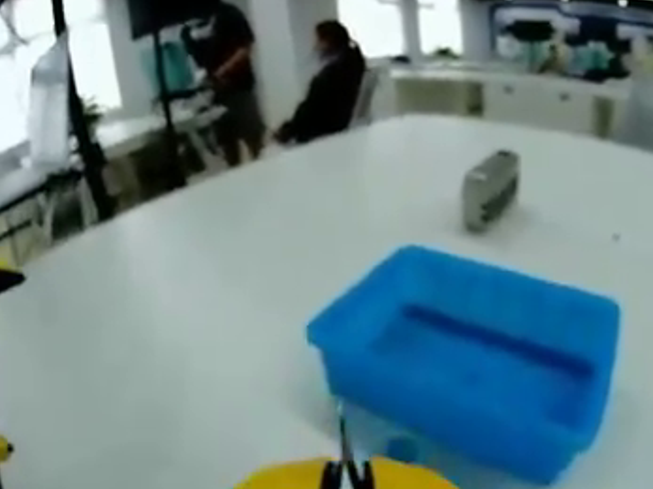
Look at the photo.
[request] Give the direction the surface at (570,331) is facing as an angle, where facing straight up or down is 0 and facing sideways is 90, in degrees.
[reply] 82
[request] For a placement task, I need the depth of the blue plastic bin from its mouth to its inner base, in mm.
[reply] 51
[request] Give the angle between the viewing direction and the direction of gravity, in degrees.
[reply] 63
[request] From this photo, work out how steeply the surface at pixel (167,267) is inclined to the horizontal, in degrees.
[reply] 0
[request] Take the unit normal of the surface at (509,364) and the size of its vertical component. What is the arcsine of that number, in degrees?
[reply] 88
